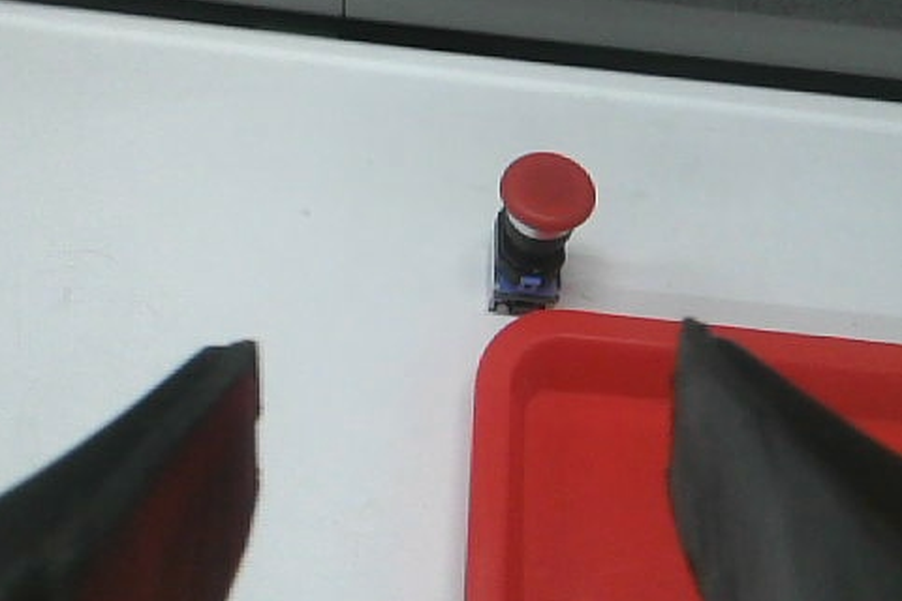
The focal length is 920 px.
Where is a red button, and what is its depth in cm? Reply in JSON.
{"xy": [549, 194], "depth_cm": 36.6}
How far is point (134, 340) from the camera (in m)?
0.39
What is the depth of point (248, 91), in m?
0.48
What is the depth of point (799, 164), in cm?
49.2
